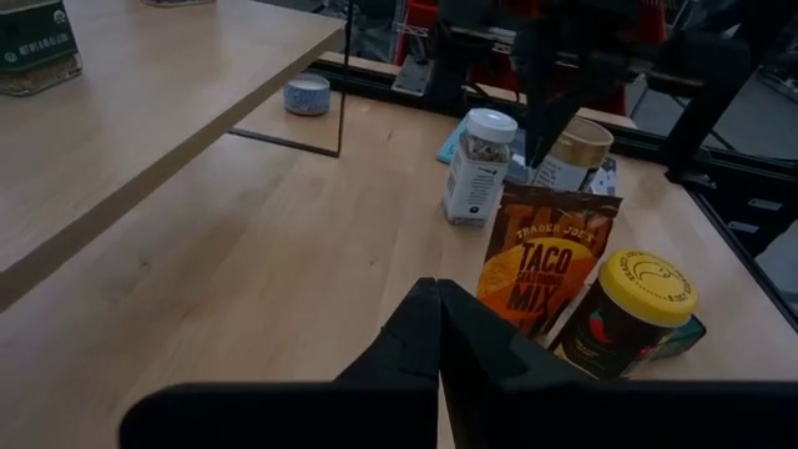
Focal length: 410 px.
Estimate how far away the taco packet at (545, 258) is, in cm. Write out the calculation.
Real size: about 7.0 cm
Edge pixels: (489, 243), (589, 271)
Size in pixels = sqrt((589 - 489)^2 + (271 - 243)^2) = 104 px
Depth = focal length * real size / size in pixels = 410 * 7.0 / 104 = 27.6 cm
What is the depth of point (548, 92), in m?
0.273
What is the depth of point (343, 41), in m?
0.367
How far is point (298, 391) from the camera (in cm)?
3.5
